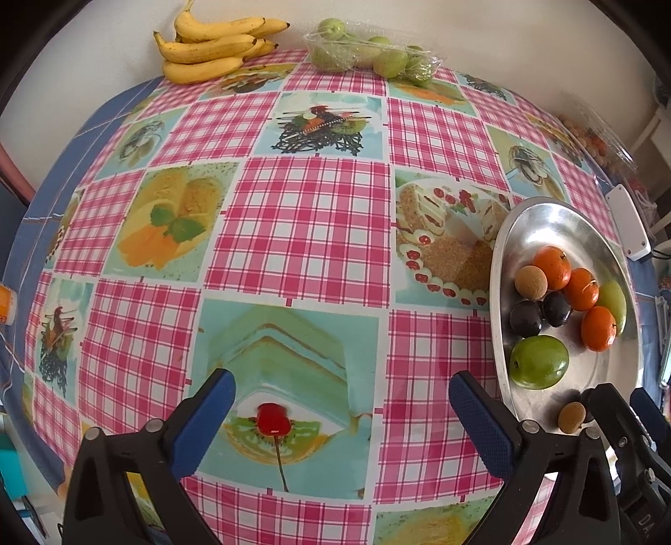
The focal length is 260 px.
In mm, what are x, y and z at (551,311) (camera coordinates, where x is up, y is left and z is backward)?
(-12, -158, -145)

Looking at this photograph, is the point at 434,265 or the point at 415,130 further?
the point at 415,130

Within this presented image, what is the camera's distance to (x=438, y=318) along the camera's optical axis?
0.508ft

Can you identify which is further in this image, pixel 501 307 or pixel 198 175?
pixel 198 175

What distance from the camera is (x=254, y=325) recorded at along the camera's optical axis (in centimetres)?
14.9

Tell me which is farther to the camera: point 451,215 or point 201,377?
point 451,215

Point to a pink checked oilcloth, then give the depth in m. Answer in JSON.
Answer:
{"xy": [310, 217], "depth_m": 0.175}

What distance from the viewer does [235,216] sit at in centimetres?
17.4

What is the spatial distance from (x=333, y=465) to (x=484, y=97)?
482 mm

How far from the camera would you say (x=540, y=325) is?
0.137m

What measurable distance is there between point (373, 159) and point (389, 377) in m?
0.169

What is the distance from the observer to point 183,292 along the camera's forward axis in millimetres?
154

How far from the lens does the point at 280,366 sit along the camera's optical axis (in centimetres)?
14.2

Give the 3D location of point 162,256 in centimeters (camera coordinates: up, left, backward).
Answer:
(3.0, 13.6, -16.2)

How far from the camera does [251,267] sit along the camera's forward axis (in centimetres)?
16.1

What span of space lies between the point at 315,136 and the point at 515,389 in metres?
0.263

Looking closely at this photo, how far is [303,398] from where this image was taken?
13.7 cm

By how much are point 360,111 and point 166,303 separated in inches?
9.95
